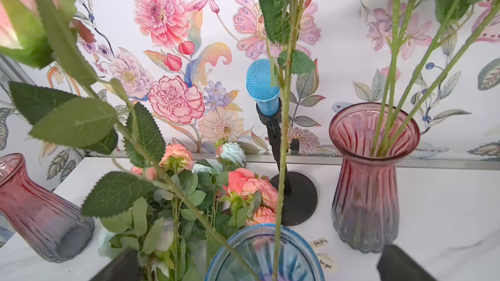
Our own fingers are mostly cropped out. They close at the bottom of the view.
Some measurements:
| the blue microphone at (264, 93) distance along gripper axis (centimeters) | 22.8 |
